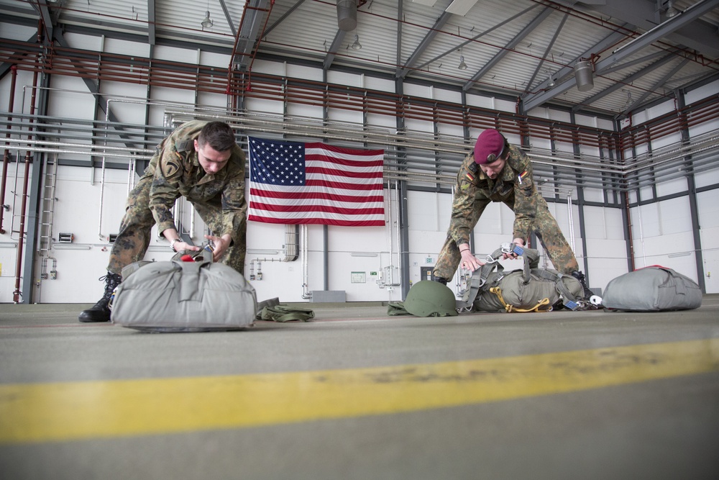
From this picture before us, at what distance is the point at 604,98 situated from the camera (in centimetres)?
1139

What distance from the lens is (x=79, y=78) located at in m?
7.79

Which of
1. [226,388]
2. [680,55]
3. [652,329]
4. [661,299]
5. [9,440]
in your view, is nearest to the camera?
[9,440]

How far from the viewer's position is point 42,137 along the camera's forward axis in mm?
7449

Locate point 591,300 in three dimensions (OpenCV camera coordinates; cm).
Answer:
(178, 46, 312)

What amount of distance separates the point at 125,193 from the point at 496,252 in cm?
733

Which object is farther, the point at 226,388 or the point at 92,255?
the point at 92,255

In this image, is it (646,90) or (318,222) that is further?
(646,90)

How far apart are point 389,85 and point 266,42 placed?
303 centimetres

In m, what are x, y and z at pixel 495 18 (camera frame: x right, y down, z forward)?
(2.78, -4.54, 8.34)

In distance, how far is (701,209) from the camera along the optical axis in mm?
10211

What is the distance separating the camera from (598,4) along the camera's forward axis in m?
6.93

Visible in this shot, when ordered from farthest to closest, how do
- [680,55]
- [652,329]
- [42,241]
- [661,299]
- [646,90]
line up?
[646,90]
[680,55]
[42,241]
[661,299]
[652,329]

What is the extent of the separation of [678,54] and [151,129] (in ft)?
37.9

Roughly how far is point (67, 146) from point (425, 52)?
7442mm

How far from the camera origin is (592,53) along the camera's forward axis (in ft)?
30.3

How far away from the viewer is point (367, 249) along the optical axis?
8891mm

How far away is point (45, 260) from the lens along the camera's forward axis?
7199mm

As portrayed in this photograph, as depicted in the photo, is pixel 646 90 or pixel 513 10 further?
pixel 646 90

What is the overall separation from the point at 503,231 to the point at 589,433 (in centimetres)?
1031

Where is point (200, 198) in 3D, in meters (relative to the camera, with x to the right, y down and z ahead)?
(-1.14, -0.29, 2.93)

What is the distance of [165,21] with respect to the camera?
7.92 metres

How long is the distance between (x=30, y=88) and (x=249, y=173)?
4246 millimetres
